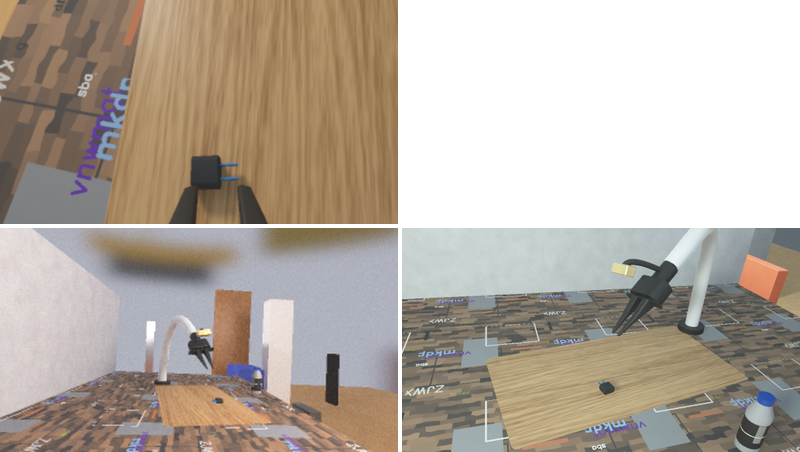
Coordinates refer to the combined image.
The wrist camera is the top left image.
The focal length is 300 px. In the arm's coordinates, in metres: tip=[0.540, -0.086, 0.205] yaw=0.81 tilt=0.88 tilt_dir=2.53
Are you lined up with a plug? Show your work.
Plug: pixel (208, 171)
Where the gripper would land if it went straight down: (244, 209)
Gap right in the image ≈ -0.030 m
Gap up in the image ≈ 0.033 m
Image right, in the arm's axes = (cos(yaw), sin(yaw)) = (cos(0.81), sin(0.81)) = (0.689, 0.724)
Image up, in the arm's axes = (-sin(yaw), cos(yaw)) = (-0.724, 0.689)
Move = gap right × image right + gap up × image up = -0.030 × (0.689, 0.724) + 0.033 × (-0.724, 0.689) = (-0.045, 0.001) m
Goal = tip + move = (0.540, -0.086) + (-0.045, 0.001) = (0.495, -0.085) m
Distance to move = √((-0.045)² + 0.001²) = 0.045 m
Lined up (within 0.02 m)? 0.045 ≥ 0.02, so no
